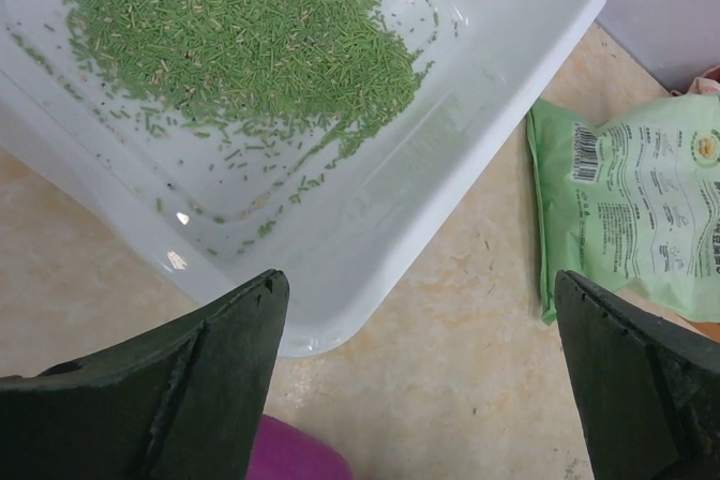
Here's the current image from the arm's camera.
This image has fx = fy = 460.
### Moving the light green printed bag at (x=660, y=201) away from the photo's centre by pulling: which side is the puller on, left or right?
Right.

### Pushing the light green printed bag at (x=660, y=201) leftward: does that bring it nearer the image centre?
Yes.

